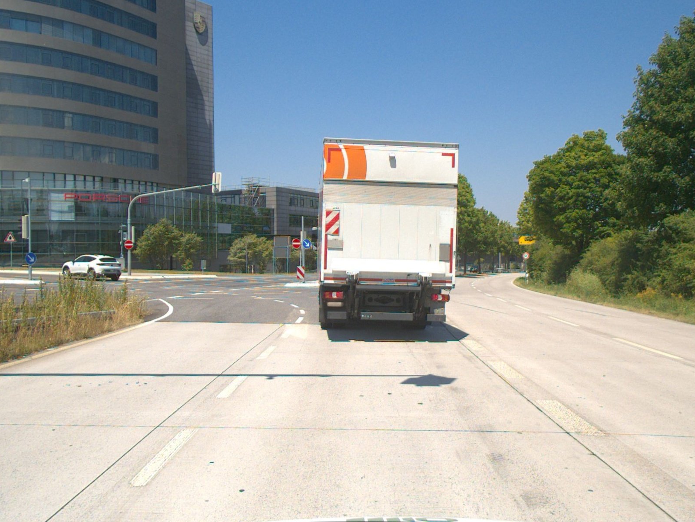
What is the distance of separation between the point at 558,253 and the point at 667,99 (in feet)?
101

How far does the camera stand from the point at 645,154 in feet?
112

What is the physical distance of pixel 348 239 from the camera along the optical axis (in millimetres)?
13001

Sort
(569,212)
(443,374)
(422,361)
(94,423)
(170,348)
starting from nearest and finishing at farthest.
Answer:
(94,423), (443,374), (422,361), (170,348), (569,212)

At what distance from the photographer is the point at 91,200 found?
257 feet

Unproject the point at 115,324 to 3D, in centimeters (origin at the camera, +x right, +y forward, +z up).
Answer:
(-504, 1538, -131)

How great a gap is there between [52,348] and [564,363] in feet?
27.5

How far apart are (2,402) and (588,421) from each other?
602cm

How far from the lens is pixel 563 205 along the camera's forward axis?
52329mm

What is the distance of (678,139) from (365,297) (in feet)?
77.7

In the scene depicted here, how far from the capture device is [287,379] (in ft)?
29.3

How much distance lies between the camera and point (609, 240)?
45645 mm

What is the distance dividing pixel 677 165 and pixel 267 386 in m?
29.1

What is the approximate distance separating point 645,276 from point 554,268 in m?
29.4

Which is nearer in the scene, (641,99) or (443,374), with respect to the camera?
(443,374)

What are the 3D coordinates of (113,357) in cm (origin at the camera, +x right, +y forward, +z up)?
(-354, 1071, -139)

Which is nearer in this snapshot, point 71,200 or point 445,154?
point 445,154

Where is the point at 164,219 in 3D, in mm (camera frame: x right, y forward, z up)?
(-20260, 78306, 4389)

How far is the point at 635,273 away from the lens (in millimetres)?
33796

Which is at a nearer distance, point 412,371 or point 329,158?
point 412,371

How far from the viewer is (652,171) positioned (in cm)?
3185

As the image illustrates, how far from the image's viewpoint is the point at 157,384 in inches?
337

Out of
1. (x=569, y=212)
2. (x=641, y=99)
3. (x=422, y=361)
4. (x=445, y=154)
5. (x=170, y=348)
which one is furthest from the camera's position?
(x=569, y=212)
